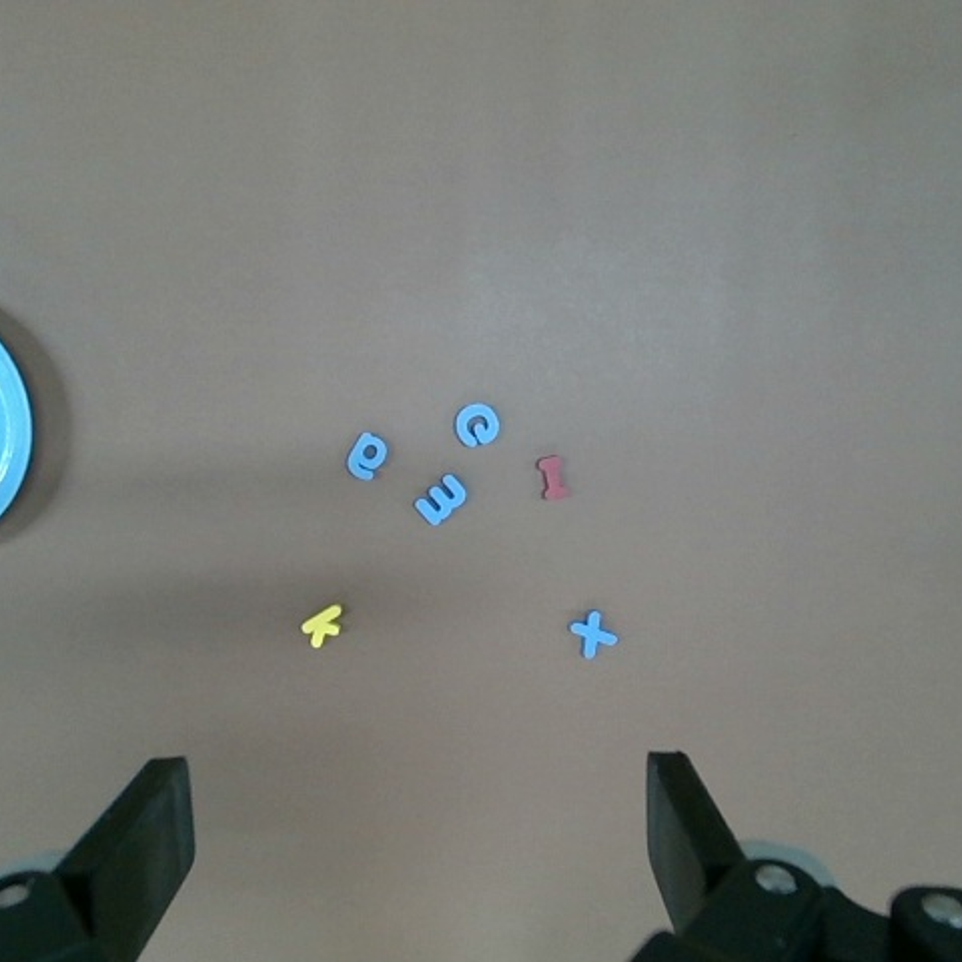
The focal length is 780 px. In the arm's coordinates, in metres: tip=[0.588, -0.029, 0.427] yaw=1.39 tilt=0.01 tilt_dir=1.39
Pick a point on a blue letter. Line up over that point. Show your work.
Blue letter: at (441, 506)
Where the gripper would land: (445, 498)
Offset right in the picture ≈ -0.003 m
Offset up in the picture ≈ -0.006 m
Picture right, in the arm's axes = (cos(yaw), sin(yaw)) = (cos(1.39), sin(1.39)) = (0.180, 0.984)
Picture up, in the arm's axes = (-sin(yaw), cos(yaw)) = (-0.984, 0.180)
Move = offset right × picture right + offset up × picture up = -0.003 × (0.180, 0.984) + (-0.006) × (-0.984, 0.180) = (0.005, -0.004) m
Goal = tip + move = (0.588, -0.029) + (0.005, -0.004) = (0.593, -0.033) m
Length of the move = √(0.005² + (-0.004)²) = 0.006 m
Lined up before moving (within 0.02 m)? 0.006 < 0.02, so yes
